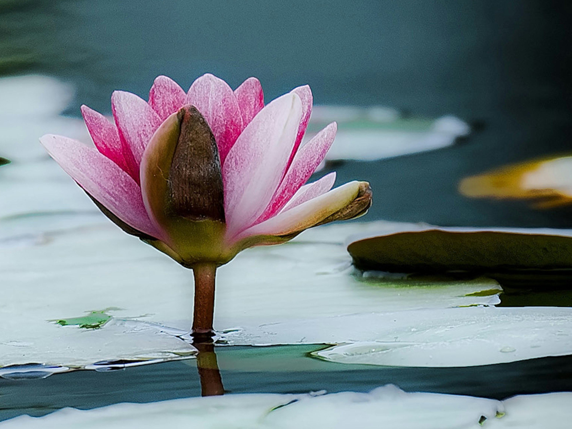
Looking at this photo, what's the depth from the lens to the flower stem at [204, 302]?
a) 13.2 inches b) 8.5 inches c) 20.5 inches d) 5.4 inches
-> c
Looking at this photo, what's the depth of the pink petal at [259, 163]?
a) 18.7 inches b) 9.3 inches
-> a
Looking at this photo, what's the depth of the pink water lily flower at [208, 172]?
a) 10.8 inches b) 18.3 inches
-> b
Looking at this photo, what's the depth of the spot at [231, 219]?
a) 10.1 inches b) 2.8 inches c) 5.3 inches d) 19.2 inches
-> d
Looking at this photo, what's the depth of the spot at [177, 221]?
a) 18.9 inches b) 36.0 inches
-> a
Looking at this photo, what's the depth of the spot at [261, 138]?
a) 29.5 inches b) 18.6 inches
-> b
